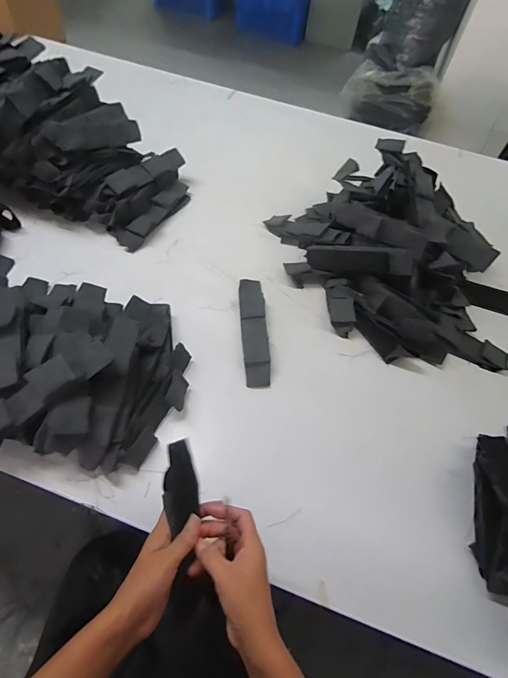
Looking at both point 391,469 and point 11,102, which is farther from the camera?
point 11,102

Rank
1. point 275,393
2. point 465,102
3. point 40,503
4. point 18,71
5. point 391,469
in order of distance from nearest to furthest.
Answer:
point 391,469 < point 275,393 < point 18,71 < point 40,503 < point 465,102

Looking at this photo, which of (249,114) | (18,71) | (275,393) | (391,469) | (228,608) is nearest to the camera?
(228,608)

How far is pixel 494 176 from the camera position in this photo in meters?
1.17

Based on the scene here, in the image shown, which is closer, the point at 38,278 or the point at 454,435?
the point at 454,435

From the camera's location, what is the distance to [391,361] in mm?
700

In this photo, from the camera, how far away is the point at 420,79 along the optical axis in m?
2.04

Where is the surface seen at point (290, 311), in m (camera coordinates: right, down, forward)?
(0.071, -0.054, 0.751)

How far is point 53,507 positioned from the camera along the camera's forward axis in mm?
1278

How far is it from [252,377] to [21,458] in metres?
0.37

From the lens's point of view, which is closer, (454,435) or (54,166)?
(454,435)

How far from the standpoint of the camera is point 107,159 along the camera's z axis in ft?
2.66

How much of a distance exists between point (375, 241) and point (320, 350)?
9.50 inches

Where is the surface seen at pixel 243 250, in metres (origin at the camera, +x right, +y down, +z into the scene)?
(-0.023, -0.193, 0.834)

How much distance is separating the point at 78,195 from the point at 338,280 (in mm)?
561

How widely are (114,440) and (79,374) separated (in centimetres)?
10.8

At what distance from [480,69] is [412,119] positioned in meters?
0.49

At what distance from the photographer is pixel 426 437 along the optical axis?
0.62 meters

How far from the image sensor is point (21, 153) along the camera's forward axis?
0.73 m

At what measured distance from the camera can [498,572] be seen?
484 millimetres

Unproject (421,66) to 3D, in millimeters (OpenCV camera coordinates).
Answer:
(941, -1529, 2143)

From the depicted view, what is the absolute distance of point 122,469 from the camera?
0.56m

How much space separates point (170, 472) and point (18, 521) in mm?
1191
